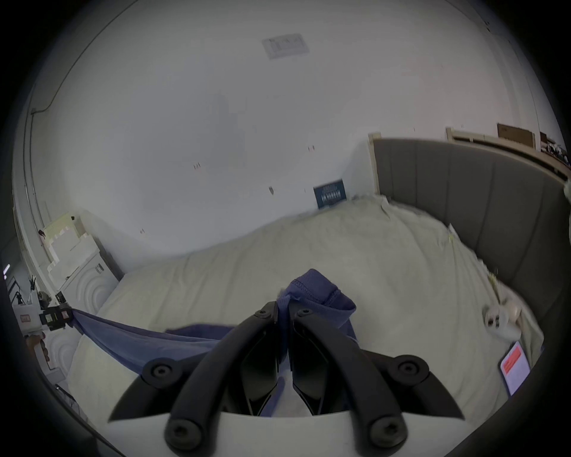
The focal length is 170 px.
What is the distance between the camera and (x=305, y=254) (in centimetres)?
58.4

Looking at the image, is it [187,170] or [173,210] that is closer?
[187,170]

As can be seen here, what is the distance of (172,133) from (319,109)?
2.626ft

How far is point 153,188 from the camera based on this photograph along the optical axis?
818 millimetres

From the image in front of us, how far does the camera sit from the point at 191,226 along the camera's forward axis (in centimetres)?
94.8

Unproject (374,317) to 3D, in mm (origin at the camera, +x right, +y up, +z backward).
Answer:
(192, -192, -301)

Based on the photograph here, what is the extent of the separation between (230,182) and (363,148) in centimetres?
76.5

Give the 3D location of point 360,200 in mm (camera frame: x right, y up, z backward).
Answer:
(382, 143, -804)

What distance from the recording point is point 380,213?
0.62 metres

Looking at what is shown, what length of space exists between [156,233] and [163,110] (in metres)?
0.79

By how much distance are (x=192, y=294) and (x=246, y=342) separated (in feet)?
2.16

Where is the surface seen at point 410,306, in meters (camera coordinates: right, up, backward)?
(0.273, -0.170, -0.280)

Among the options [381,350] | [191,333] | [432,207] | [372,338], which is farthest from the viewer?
[432,207]

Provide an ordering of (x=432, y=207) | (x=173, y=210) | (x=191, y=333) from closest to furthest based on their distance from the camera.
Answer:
(x=191, y=333) → (x=432, y=207) → (x=173, y=210)

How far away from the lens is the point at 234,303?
478 millimetres

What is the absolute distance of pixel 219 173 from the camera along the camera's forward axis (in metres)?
0.83

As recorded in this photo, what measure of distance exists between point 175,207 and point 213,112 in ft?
1.94

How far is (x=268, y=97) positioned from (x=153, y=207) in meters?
0.95

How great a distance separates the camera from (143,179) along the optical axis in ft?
2.56

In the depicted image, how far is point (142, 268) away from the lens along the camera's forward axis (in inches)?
39.79

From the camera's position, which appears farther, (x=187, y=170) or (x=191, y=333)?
(x=187, y=170)

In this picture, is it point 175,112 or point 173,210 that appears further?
point 173,210

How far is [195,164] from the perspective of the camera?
2.603 feet
